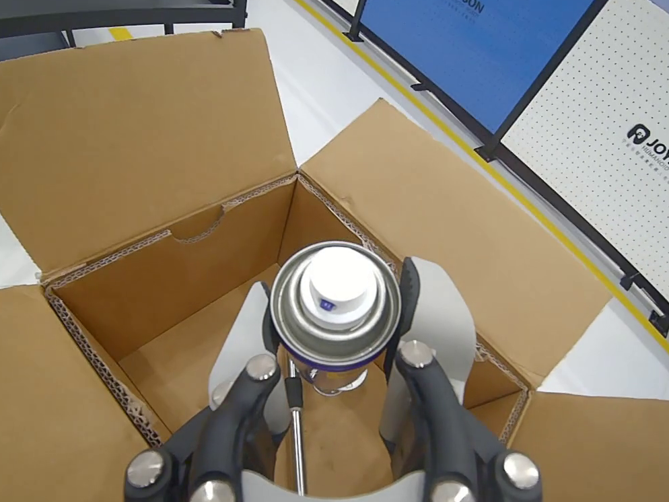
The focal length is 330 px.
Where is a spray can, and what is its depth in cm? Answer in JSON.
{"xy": [334, 295], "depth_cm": 8.8}
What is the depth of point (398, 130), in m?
0.327
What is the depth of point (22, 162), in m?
0.188
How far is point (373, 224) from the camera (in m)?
0.305
